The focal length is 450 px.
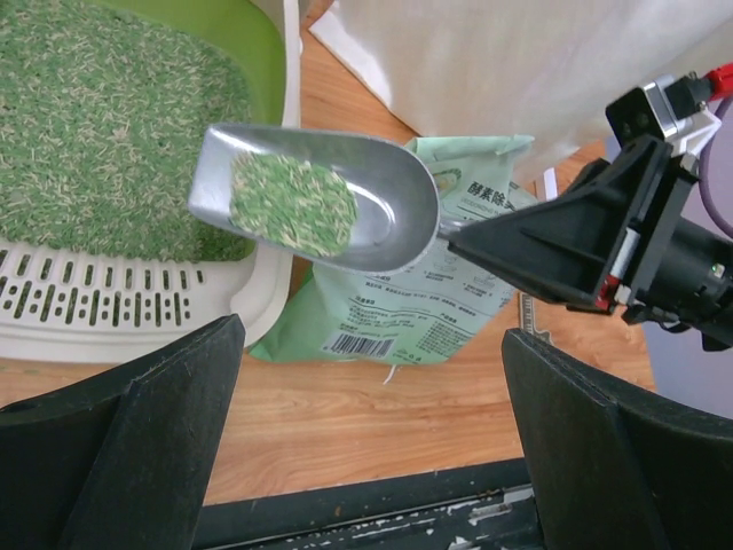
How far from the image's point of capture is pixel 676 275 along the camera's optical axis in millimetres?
253

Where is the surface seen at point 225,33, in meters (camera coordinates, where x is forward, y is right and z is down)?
(0.463, -0.155, -0.256)

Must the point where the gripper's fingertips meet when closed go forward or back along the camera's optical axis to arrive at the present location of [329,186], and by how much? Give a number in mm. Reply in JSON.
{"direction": "forward", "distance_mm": 114}

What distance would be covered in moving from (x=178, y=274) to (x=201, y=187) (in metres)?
0.113

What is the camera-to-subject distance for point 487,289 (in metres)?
0.414

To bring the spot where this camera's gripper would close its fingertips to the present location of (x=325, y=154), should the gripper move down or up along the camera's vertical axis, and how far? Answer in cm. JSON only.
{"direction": "up", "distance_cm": 9.1}

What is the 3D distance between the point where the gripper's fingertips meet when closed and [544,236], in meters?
0.146

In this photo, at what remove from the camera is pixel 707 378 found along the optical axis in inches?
30.19

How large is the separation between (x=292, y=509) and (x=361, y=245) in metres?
0.294

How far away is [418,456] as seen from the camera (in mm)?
496

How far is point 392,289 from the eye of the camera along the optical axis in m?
0.385

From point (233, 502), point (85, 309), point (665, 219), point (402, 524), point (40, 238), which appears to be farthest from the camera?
point (402, 524)

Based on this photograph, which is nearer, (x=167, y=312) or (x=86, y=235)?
(x=167, y=312)

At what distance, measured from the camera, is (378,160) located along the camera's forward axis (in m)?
0.263

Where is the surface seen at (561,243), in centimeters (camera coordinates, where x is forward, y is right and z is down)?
(24.9, 10.5, -2.0)

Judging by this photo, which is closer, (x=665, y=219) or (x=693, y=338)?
(x=665, y=219)

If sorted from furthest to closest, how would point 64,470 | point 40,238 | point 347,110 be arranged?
point 347,110 → point 40,238 → point 64,470

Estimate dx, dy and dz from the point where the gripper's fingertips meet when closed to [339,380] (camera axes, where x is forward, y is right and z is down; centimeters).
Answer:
(32.1, -3.5, 8.8)

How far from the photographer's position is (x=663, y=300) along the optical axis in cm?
26.4

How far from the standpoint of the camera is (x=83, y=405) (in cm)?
7.6

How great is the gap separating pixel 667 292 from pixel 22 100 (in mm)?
493

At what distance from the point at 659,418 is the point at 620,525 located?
0.021 m

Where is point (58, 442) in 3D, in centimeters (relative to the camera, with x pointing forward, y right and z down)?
(6.4, -4.6, 2.4)

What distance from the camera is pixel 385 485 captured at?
0.478 metres

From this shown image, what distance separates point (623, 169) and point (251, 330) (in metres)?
0.278

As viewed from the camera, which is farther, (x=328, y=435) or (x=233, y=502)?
(x=328, y=435)

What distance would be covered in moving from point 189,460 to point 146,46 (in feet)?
1.490
